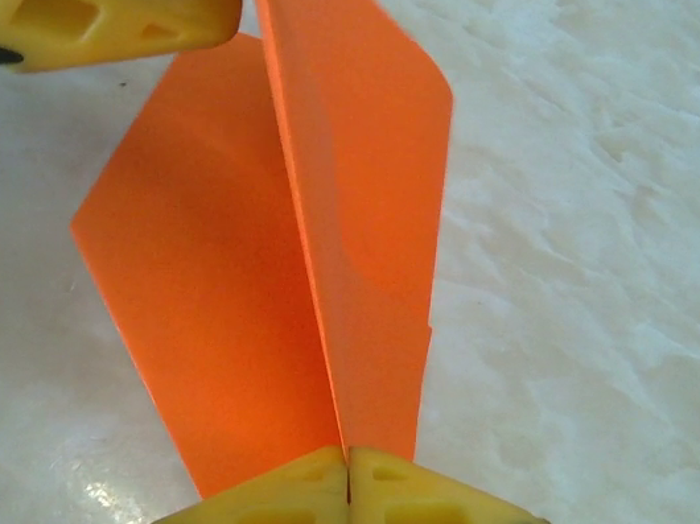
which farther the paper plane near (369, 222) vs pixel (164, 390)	the paper plane near (369, 222)
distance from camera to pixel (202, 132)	15.8cm
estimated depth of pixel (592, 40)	24.7cm
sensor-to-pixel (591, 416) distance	13.9cm
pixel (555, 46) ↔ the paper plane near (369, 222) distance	14.6cm
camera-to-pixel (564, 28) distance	24.7cm
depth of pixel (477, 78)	20.9cm
